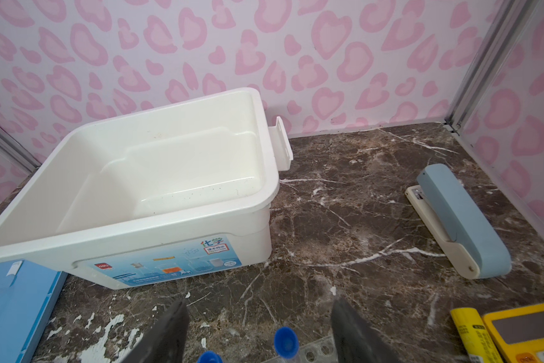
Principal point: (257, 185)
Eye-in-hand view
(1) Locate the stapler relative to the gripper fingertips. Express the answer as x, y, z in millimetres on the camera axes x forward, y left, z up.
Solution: (170, -265, -9)
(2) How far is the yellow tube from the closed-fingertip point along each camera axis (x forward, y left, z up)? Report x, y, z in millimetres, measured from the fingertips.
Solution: (120, -232, -110)
